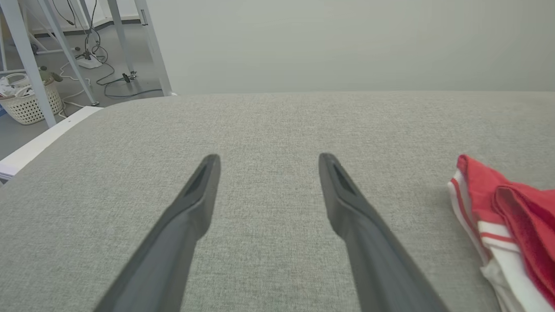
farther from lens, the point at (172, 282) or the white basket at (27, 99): white basket at (27, 99)
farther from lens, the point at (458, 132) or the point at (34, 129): point at (34, 129)
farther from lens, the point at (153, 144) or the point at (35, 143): point at (35, 143)
